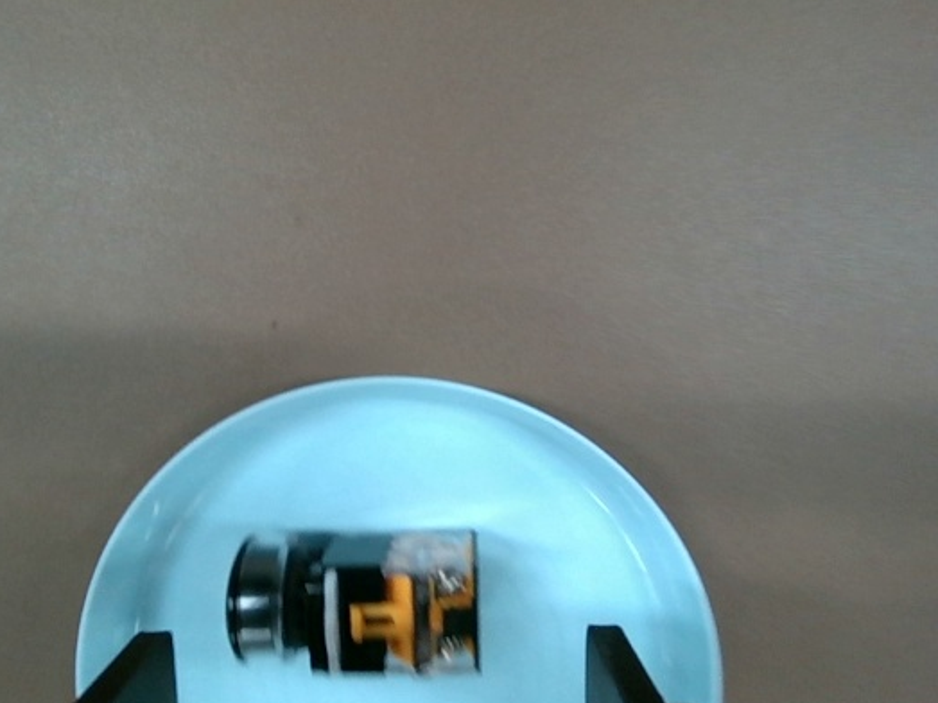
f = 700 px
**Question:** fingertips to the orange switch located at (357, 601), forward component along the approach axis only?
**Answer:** 0.6 in.

